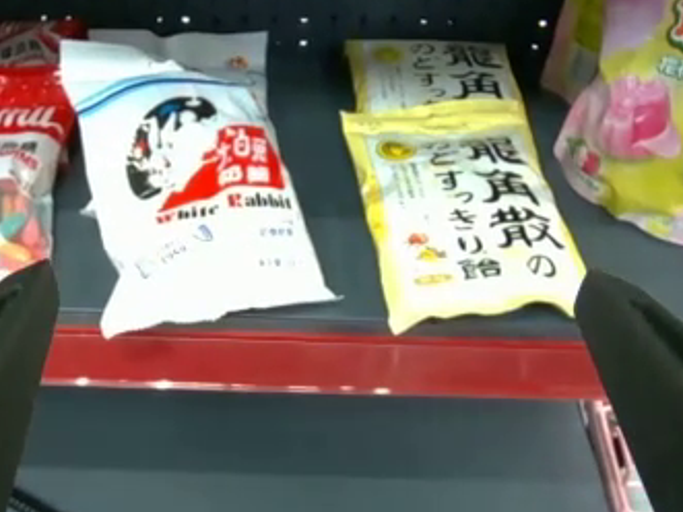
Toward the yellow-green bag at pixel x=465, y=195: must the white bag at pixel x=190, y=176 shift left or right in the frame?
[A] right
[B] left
A
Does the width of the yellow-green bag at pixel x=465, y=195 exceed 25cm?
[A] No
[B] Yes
A
